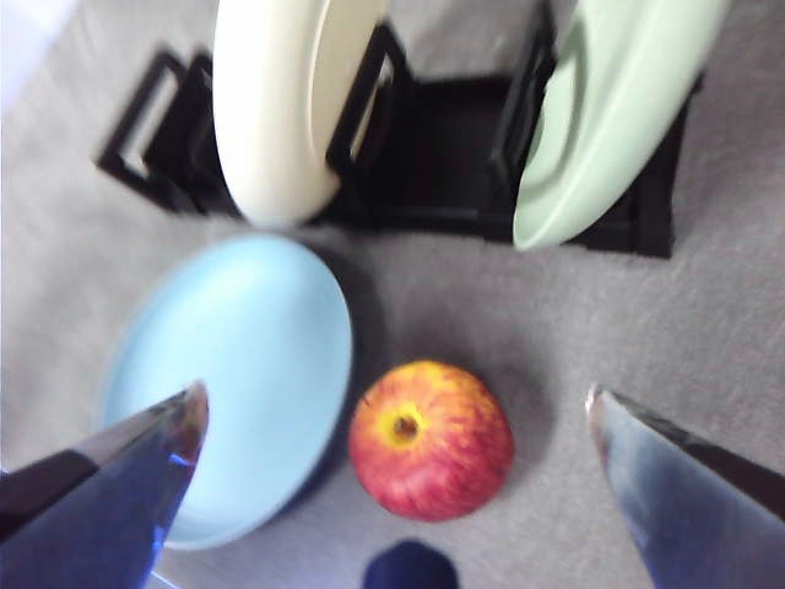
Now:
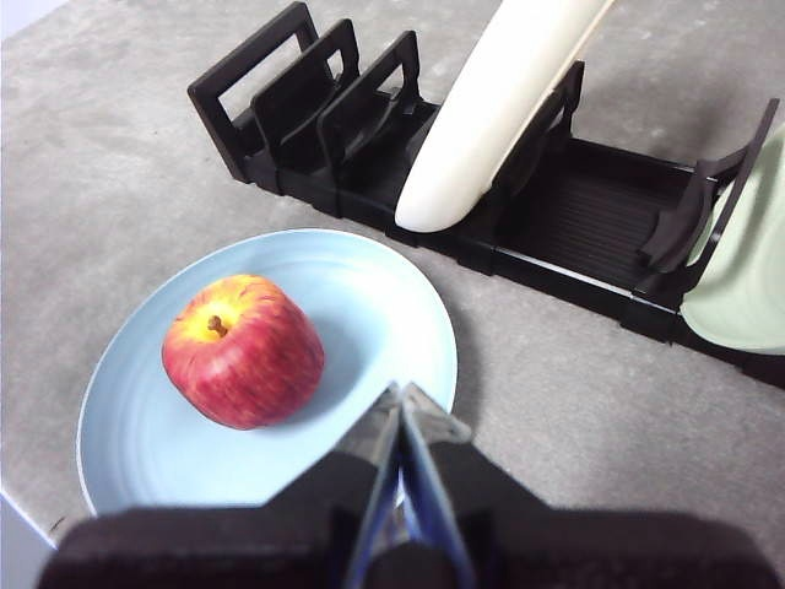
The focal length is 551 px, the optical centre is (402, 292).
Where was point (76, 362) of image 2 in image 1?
[94, 408]
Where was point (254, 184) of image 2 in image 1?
[185, 214]
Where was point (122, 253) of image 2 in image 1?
[103, 309]
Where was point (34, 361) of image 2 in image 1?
[66, 417]
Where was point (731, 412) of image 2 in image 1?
[582, 288]
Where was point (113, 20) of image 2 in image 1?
[44, 100]
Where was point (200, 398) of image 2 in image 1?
hidden
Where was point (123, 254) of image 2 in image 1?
[104, 310]
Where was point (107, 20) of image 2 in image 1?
[40, 102]
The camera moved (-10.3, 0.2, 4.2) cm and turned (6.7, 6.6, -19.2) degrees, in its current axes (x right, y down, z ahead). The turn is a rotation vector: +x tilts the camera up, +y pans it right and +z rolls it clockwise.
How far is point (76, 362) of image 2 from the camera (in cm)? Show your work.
In image 1: (94, 408)
Lens distortion: small
Corrected for the turn = (94, 408) rotated by (-6.7, -6.6, 19.2) degrees = (-38, 356)
Shift in x = -38 - 76 = -114 px
Pixels from centre = -38 - 402 = -440 px
Depth = (focal length × move right - pixels from centre × move ahead) / shift = (551 × (-10.3) - (-440) × 4.2) / (-114) = (-5675.3 - (-1848)) / (-114) = -3827.3 / (-114) = 33.6 cm
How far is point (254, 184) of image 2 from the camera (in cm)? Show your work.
In image 1: (185, 214)
Lens distortion: small
Corrected for the turn = (185, 214) rotated by (-6.7, -6.6, 19.2) degrees = (143, 196)
Shift in x = 143 - 254 = -111 px
Pixels from centre = 143 - 402 = -259 px
Depth = (focal length × move right - pixels from centre × move ahead) / shift = (551 × (-10.3) - (-259) × 4.2) / (-111) = (-5675.3 - (-1087.8)) / (-111) = -4587.5 / (-111) = 41.3 cm
